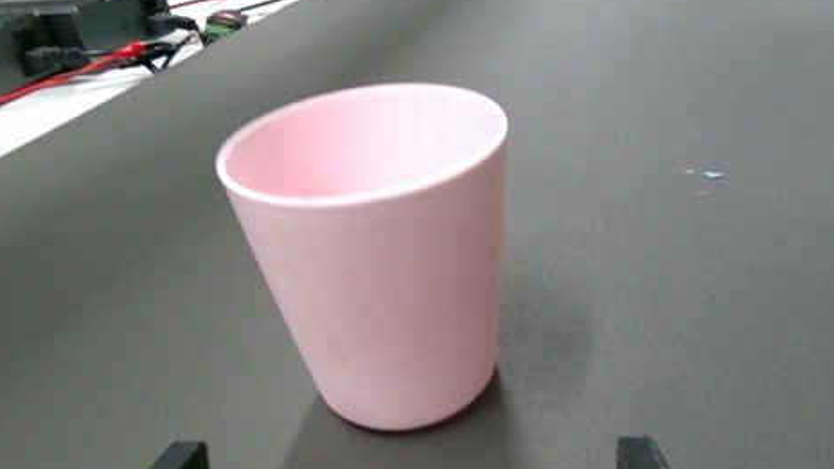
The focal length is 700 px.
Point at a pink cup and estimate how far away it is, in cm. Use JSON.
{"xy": [398, 293], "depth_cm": 17.0}
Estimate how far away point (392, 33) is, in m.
0.611
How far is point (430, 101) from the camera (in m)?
0.210
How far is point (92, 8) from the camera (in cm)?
61.9
